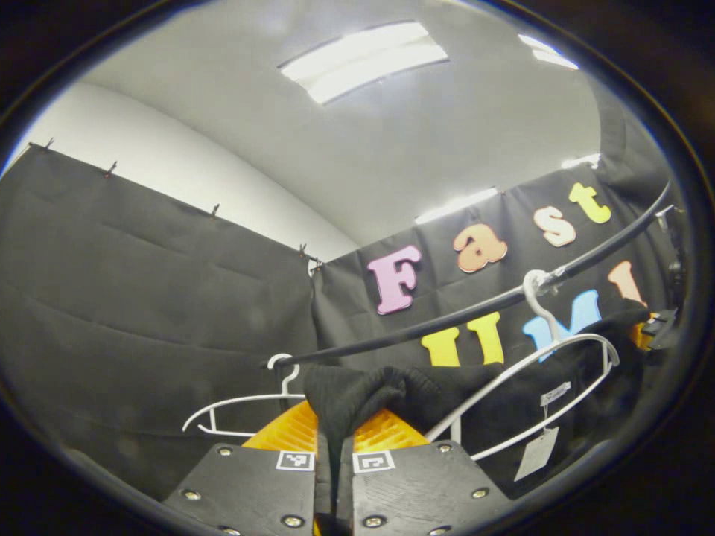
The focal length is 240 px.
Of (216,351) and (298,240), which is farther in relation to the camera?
(298,240)

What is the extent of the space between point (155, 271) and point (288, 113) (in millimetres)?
1842

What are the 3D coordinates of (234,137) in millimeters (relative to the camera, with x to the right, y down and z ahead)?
(-1128, -1429, 1722)

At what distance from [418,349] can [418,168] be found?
6.617ft

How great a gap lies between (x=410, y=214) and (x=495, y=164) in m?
1.263

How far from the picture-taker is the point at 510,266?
88.0 cm

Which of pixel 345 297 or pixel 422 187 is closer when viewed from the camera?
pixel 345 297

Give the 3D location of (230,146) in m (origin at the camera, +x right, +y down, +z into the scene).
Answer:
(-1.196, -1.365, 1.796)

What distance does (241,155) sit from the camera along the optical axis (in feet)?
6.393

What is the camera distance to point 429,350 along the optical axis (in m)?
0.932

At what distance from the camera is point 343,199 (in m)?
2.572

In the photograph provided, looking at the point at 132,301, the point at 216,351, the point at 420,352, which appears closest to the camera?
the point at 132,301

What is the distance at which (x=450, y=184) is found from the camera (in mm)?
2343

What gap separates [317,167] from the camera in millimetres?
2169

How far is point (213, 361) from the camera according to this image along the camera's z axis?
69.3 cm

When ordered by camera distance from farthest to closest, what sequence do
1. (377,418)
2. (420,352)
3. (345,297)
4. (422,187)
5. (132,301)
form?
(422,187), (345,297), (420,352), (132,301), (377,418)

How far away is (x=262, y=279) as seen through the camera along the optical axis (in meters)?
1.134

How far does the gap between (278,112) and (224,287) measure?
5.912ft

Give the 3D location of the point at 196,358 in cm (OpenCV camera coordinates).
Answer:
(-56.2, 36.9, 64.6)

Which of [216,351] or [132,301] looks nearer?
[132,301]

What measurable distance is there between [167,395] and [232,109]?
2388 mm

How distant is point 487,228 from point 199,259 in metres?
1.350

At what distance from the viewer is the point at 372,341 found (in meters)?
0.331
